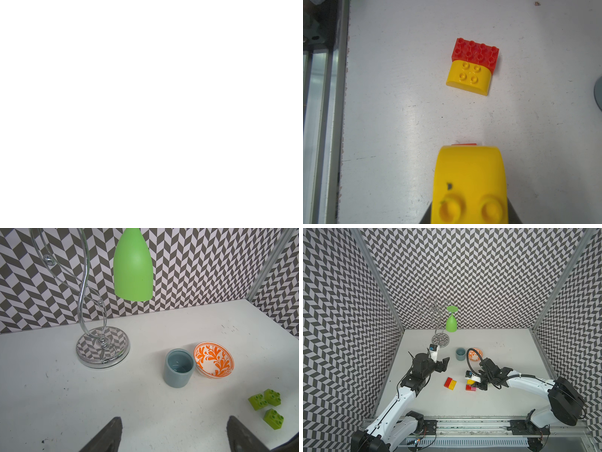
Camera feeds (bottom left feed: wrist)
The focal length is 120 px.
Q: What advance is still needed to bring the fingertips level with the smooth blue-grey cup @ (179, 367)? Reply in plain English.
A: Around 0.240 m to go.
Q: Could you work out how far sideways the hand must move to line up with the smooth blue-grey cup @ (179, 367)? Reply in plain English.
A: My estimate is 0.034 m right.
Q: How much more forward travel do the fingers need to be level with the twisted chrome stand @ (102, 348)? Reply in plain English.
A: The twisted chrome stand @ (102, 348): 0.267 m.
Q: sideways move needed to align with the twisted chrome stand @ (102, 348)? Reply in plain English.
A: About 0.192 m left, I think.
